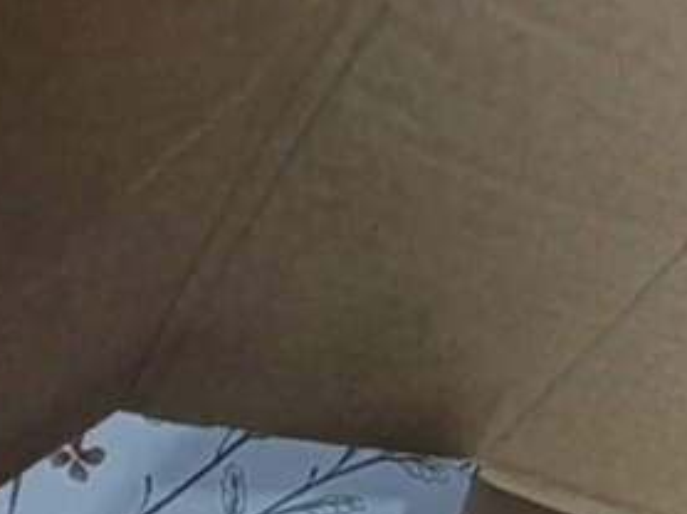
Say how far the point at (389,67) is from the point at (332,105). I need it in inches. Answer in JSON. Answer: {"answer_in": 0.3}
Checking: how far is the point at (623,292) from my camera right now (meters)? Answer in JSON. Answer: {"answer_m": 0.119}
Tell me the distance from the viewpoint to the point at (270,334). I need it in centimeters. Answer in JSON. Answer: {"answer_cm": 11.7}
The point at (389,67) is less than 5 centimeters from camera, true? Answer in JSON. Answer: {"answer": false}
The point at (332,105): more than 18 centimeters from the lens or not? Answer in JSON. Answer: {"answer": false}
